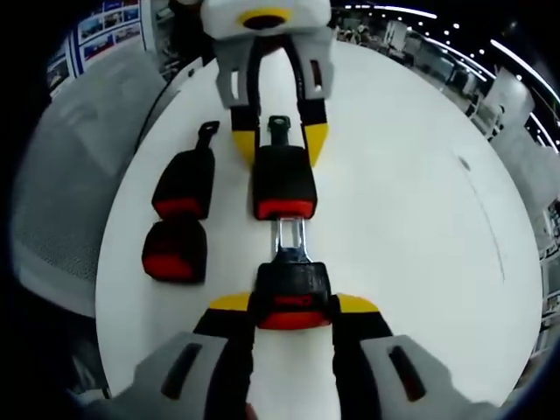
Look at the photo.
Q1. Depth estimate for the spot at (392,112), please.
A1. Approx. 0.296 m

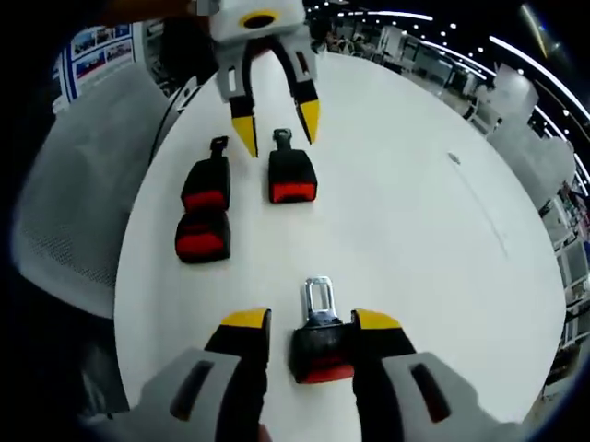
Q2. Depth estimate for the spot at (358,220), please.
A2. Approx. 0.209 m

